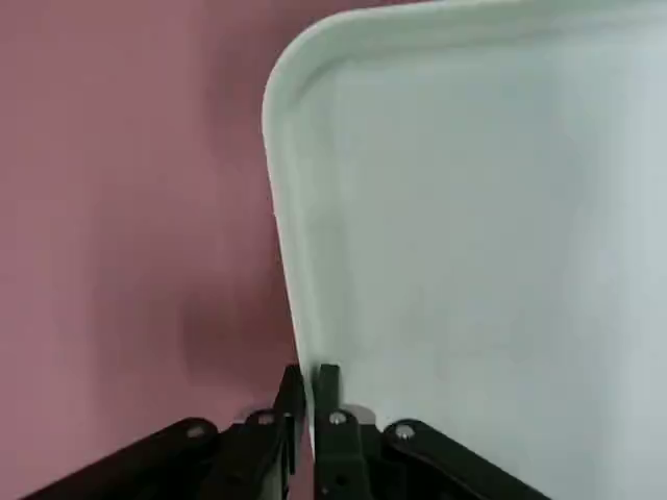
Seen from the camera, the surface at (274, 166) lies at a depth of 15.1 centimeters.
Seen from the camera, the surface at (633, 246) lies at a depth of 15.8 centimeters.
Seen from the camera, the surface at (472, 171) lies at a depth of 15.3 centimeters.
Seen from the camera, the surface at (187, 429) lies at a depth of 10.3 centimeters.
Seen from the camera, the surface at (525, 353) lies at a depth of 16.5 centimeters.
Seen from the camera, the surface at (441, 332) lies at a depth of 16.2 centimeters.
